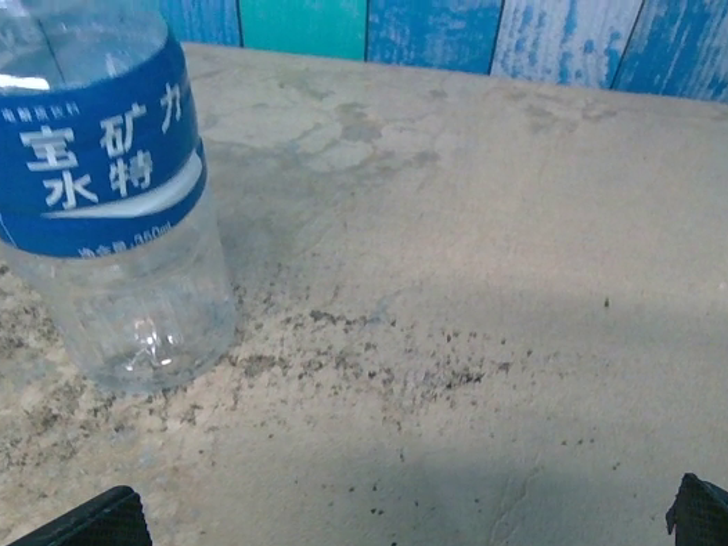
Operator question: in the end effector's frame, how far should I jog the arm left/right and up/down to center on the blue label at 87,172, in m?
Left 0.078 metres / up 0.046 metres.

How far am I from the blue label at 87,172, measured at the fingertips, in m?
About 0.111 metres.

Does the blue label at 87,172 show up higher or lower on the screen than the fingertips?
Higher.

